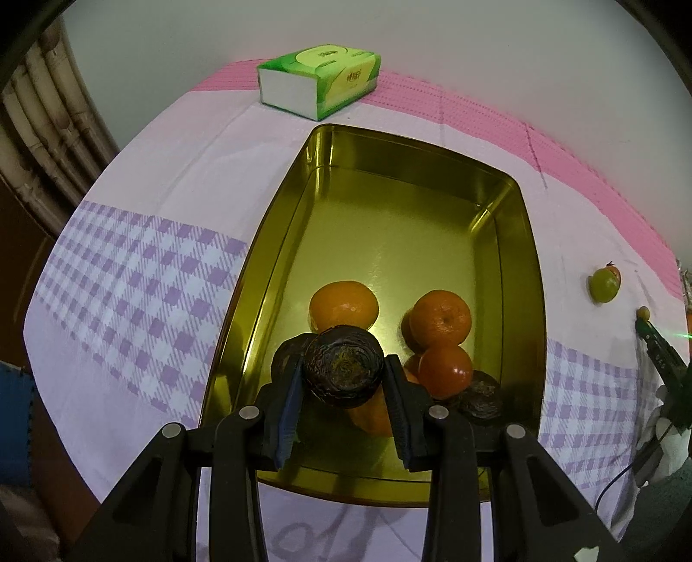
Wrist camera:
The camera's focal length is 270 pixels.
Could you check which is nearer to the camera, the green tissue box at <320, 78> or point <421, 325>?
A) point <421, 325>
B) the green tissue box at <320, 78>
A) point <421, 325>
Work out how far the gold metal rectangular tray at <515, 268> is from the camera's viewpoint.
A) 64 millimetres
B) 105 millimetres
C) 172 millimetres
C) 172 millimetres
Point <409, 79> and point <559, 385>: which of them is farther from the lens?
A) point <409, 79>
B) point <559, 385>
A) point <409, 79>
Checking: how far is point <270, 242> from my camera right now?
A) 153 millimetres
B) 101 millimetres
A) 153 millimetres
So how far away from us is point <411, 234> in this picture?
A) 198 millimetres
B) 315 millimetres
A) 198 millimetres
